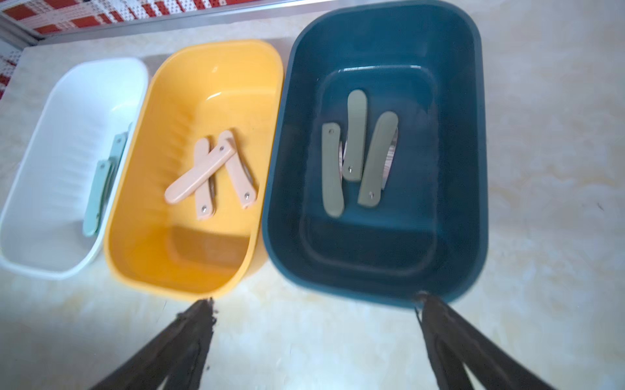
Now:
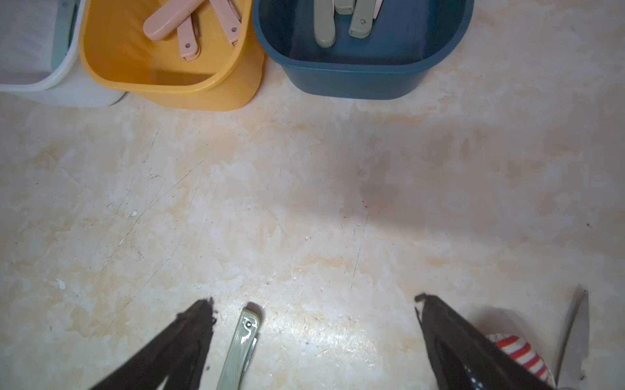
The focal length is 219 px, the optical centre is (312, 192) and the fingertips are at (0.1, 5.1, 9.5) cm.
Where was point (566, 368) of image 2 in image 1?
out of view
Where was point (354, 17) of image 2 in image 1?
[362, 188]
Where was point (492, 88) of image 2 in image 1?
[517, 270]
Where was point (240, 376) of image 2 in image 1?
out of view
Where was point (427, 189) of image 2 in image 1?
out of view
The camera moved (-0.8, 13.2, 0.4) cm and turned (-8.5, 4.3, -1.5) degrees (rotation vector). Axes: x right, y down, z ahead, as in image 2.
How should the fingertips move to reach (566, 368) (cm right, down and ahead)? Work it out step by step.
Match in image 1: out of view, so can't triangulate
Depth by eye ≈ 17.7 cm
Right of the camera ≈ 20.6 cm
Down from the camera ≈ 13.3 cm
From the fingertips = (right, down, depth) − fingertips = (20.6, 13.3, 17.7) − (0.1, 5.1, 9.5) = (20.5, 8.2, 8.2) cm
Between the fingers? no
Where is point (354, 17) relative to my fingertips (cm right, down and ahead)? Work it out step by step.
Match in image 1: (362, 188)
Lens distortion: small, but non-square pixels can throw off triangulation
Depth by eye ≈ 22.6 cm
Right of the camera ≈ 4.3 cm
Down from the camera ≈ -16.9 cm
From the fingertips = (right, down, depth) − fingertips = (4.3, -16.9, 22.6) − (0.1, 5.1, 9.5) = (4.2, -22.0, 13.1) cm
Between the fingers? no
